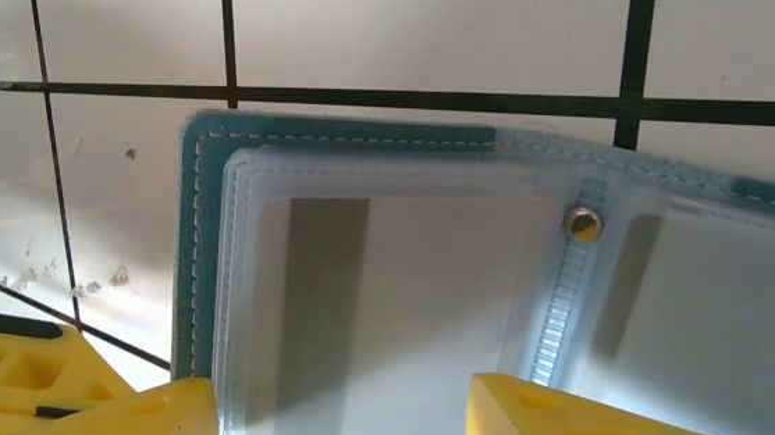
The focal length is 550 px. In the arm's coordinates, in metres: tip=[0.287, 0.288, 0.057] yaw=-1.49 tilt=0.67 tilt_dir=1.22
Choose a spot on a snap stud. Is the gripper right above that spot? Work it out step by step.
Snap stud: pixel (582, 223)
Spot straight below the gripper: (452, 316)
Offset right in the picture ≈ 0.028 m
Offset up in the picture ≈ 0.027 m
Picture right, in the arm's axes = (cos(yaw), sin(yaw)) = (cos(-1.49), sin(-1.49)) = (0.081, -0.997)
Picture up, in the arm's axes = (-sin(yaw), cos(yaw)) = (0.997, 0.081)
Move = offset right × picture right + offset up × picture up = 0.028 × (0.081, -0.997) + 0.027 × (0.997, 0.081) = (0.029, -0.026) m
New position = tip + move = (0.287, 0.288) + (0.029, -0.026) = (0.316, 0.262) m
Length of the move = √(0.029² + (-0.026)²) = 0.039 m
Lined up (within 0.02 m)? 0.039 ≥ 0.02, so no
